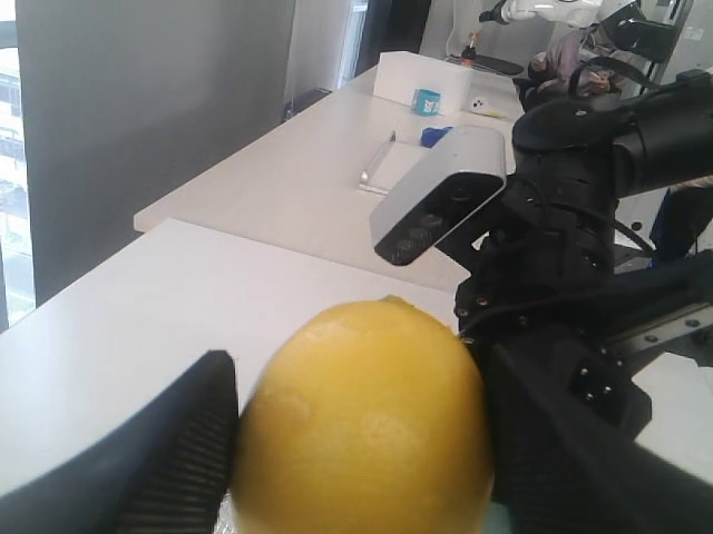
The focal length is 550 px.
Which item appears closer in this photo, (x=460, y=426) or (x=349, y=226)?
(x=460, y=426)

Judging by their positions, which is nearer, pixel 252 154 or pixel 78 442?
pixel 78 442

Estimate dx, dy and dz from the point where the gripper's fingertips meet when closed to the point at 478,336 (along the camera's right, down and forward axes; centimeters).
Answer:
(5.5, 1.1, 13.0)

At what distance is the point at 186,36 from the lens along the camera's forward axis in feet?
3.95

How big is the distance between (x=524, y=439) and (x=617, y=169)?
255 millimetres

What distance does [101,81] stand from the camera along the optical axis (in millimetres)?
977

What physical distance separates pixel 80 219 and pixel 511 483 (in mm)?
1068

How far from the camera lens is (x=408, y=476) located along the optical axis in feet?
0.31

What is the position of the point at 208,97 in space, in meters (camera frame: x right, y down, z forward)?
(-0.363, -0.362, 1.374)

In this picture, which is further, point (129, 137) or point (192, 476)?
point (129, 137)

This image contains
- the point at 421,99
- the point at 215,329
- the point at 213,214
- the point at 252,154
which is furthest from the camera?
the point at 421,99

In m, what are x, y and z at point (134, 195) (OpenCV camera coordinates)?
(-0.466, -0.099, 1.166)

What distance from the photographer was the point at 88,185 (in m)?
1.02

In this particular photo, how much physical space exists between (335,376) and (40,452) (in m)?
0.39

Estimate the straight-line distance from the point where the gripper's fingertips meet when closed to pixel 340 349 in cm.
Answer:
1.7

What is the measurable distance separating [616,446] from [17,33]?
0.93 metres

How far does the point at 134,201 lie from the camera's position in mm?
1171

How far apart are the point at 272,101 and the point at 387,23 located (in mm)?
1685

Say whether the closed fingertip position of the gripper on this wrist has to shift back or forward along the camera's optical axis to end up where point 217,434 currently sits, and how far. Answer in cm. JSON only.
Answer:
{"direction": "back", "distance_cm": 1.8}

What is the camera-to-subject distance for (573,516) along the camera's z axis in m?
0.08

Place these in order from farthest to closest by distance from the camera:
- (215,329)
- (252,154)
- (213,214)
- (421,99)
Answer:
(421,99)
(252,154)
(213,214)
(215,329)

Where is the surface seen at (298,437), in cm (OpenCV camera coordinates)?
(-1.0, 3.5, 9.7)

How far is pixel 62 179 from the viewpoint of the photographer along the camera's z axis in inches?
37.38

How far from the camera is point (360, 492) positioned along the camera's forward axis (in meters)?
0.09

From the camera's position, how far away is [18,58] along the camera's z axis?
794 mm

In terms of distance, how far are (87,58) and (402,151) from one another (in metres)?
0.69

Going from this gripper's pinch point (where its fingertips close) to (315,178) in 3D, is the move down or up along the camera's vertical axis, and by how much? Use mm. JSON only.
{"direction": "up", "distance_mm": 150}
